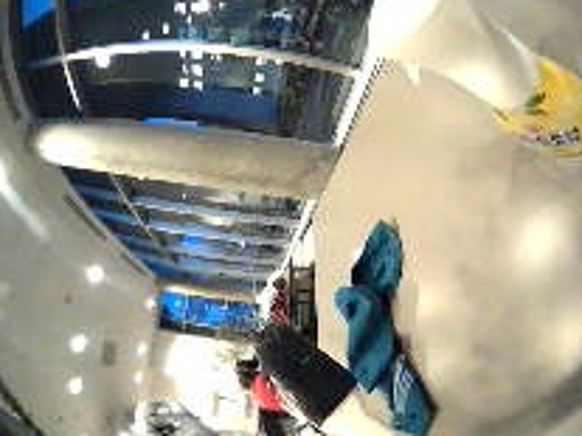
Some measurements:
Question: Which object lies further away from the lens, point x=476, y=77 or point x=175, y=172?
Answer: Point x=175, y=172.

Question: Is it the case that point x=305, y=178 is closer to the camera than point x=400, y=144? Yes or no?
Answer: No.

Question: Which is the more distant of point x=364, y=71 and point x=122, y=167?
Answer: Point x=122, y=167.

Question: How far is point x=181, y=43 from where the picture was taken?
Answer: Approximately 1.31 meters.

Question: How far is point x=400, y=144 located from point x=122, y=167?
Answer: Approximately 2.32 meters.

